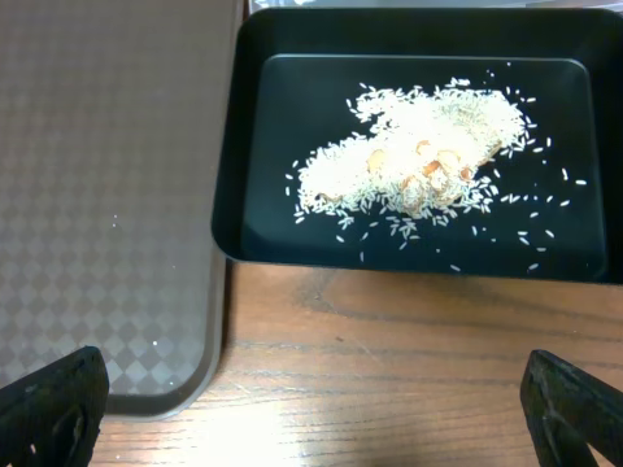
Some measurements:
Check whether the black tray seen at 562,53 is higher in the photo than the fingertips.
yes

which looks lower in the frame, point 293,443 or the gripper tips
point 293,443

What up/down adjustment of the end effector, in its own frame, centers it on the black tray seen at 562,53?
up by 6.3 centimetres

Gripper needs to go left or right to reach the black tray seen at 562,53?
right

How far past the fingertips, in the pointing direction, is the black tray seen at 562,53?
26.7 centimetres

